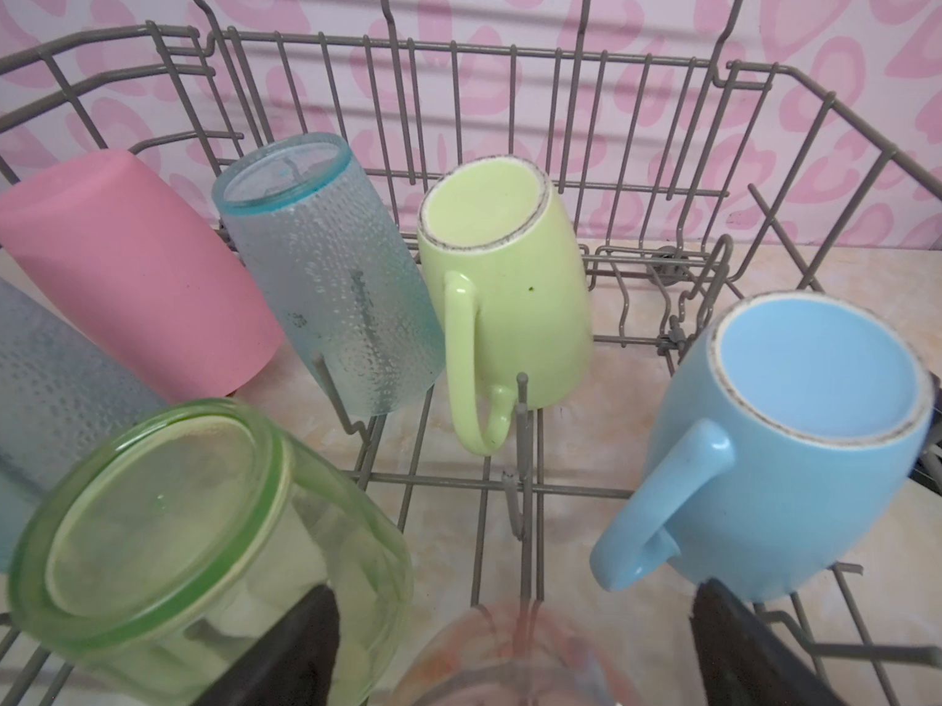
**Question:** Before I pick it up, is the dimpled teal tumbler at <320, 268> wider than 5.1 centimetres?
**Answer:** yes

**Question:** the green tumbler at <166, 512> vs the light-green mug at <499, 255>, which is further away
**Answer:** the light-green mug

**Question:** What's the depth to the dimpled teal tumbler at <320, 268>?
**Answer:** roughly 17.1 centimetres

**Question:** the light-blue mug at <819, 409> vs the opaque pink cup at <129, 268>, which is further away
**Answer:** the opaque pink cup

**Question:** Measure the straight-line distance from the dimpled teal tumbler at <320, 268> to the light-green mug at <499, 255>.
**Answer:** roughly 7.5 centimetres

